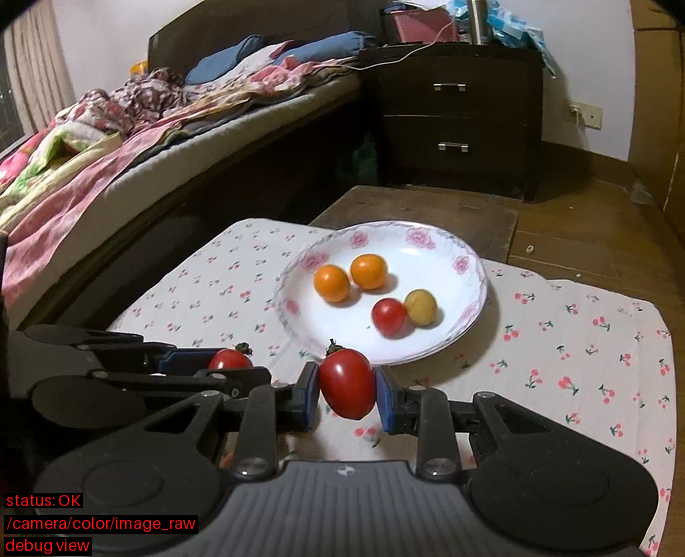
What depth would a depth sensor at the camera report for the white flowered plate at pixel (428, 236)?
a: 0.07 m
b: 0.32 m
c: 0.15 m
b: 0.32 m
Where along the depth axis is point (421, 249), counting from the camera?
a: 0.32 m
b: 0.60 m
a: 0.32 m
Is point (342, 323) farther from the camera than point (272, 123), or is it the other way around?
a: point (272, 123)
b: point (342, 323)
a: point (272, 123)
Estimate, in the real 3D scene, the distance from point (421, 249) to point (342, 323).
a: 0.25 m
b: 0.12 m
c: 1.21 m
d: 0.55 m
b: 0.12 m
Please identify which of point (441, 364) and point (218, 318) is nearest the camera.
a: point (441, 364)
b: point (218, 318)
a: point (441, 364)
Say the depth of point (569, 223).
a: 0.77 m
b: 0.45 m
a: 0.77 m
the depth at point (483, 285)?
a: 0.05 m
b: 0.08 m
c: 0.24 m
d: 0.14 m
c: 0.24 m
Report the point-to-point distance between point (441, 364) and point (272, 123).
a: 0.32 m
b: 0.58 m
b: 0.58 m
